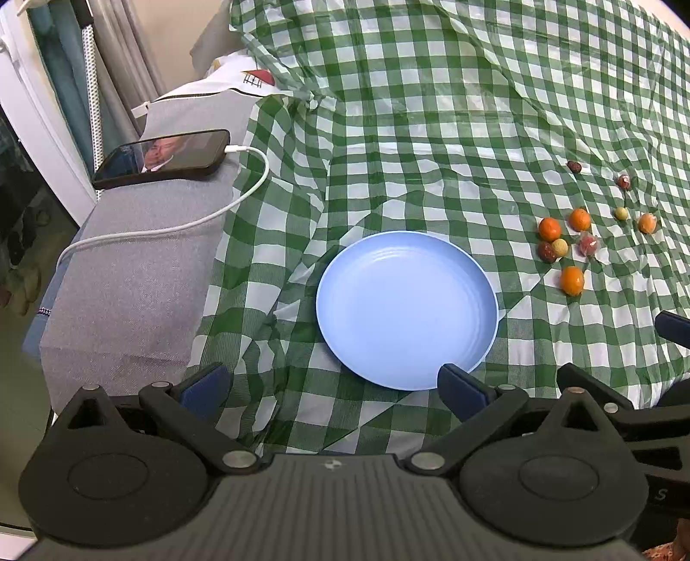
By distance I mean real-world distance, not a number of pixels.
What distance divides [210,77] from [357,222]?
349 millimetres

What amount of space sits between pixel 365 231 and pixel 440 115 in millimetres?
325

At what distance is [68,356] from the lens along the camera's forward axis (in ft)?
0.558

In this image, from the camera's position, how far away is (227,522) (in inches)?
1.57

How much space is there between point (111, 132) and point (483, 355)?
0.883 m

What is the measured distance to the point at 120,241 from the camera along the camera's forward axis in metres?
0.230

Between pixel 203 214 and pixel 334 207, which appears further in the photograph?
pixel 334 207

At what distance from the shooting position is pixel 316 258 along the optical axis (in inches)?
15.21

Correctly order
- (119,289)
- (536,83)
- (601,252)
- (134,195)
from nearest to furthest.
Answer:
(119,289) < (134,195) < (601,252) < (536,83)

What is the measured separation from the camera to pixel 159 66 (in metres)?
0.693

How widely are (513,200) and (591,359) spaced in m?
0.275

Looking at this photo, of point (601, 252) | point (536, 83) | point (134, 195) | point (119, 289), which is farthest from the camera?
point (536, 83)

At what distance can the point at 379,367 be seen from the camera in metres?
0.312

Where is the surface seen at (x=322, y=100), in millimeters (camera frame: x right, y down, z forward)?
(-26, -355, 535)

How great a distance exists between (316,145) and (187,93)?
0.234 metres

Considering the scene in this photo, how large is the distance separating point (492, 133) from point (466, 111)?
0.066 m

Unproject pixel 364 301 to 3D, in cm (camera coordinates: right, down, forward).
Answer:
(3.2, 1.5, 35.6)

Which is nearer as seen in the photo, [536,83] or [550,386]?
[550,386]

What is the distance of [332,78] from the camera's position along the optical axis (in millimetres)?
532

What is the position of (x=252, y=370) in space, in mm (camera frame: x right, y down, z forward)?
(-69, 69, 254)

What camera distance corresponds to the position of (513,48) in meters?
0.435

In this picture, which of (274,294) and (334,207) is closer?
(274,294)

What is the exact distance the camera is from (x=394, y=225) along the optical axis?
42.5 cm
